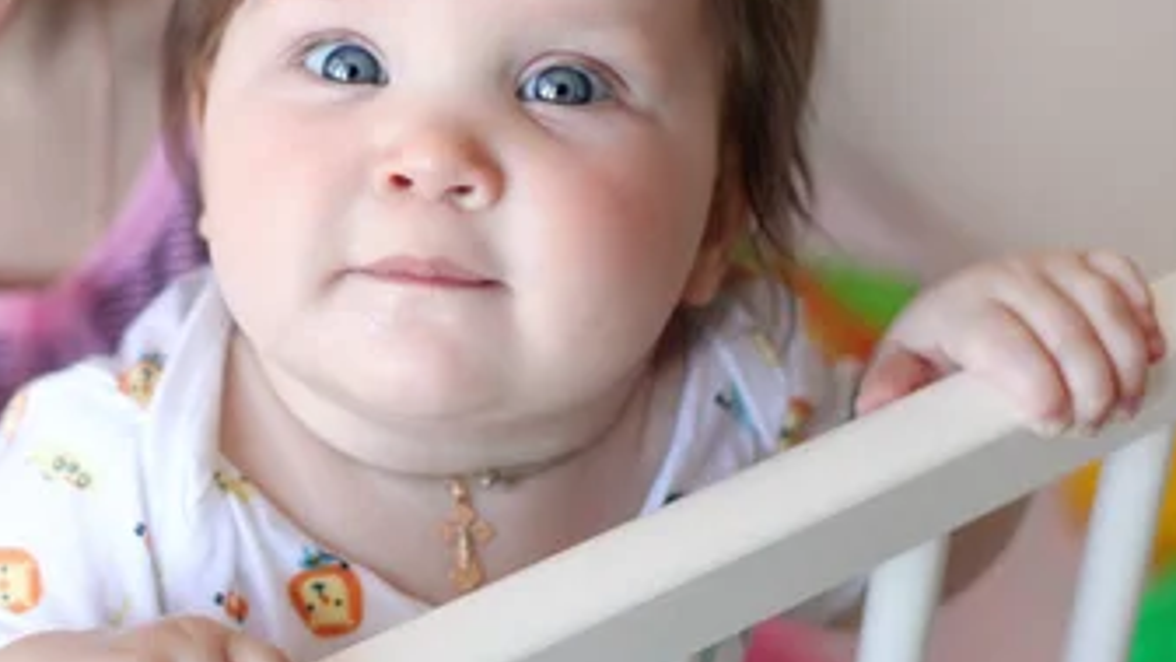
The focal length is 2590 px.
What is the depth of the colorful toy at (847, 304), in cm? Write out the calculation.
Opposite edges: (795, 287), (918, 287)
True size ≈ 6.1 cm
Size in the image = 918 - 795 = 123 px
Distance = focal length × true size / size in the image = 2590 × 6.1 / 123 = 128.4 cm
